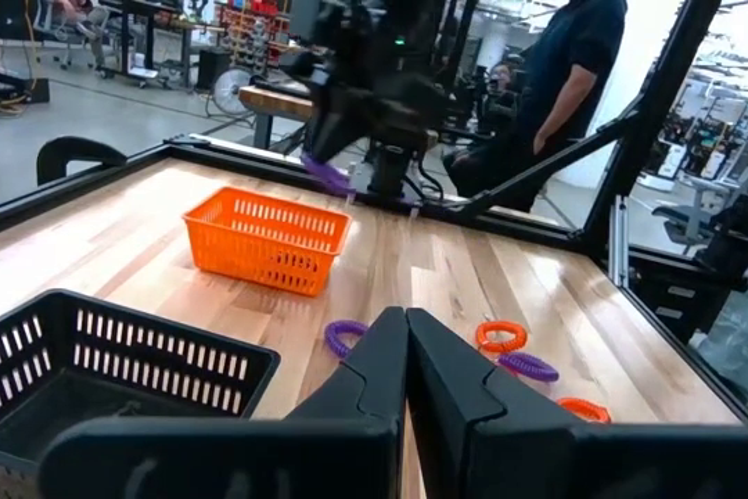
Were the purple spring keychain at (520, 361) dragged directly away from the gripper, would it drift right or left in this view?
A) right
B) left
Answer: A
In a left-to-right scan of the image, is the purple spring keychain met before or after the midpoint?
A) before
B) after
Answer: B
